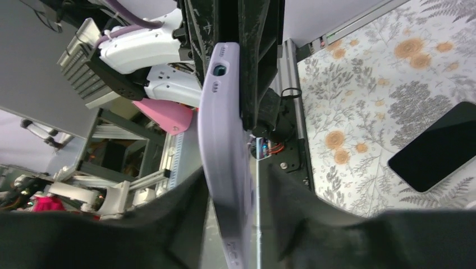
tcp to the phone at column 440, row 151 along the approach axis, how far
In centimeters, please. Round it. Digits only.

13

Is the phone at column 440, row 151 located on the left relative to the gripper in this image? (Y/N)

N

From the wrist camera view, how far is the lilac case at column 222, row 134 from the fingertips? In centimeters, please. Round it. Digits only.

7

